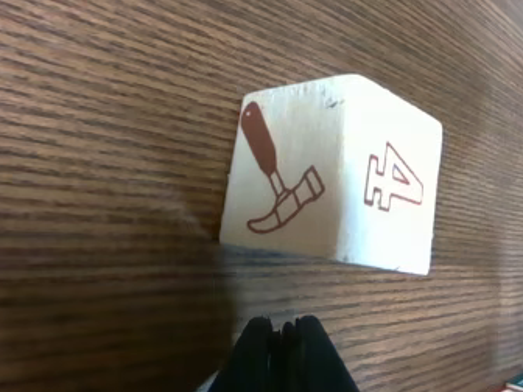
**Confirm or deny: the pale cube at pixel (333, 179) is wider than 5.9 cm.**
No.

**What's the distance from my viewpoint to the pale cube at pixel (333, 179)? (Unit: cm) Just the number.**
8.0

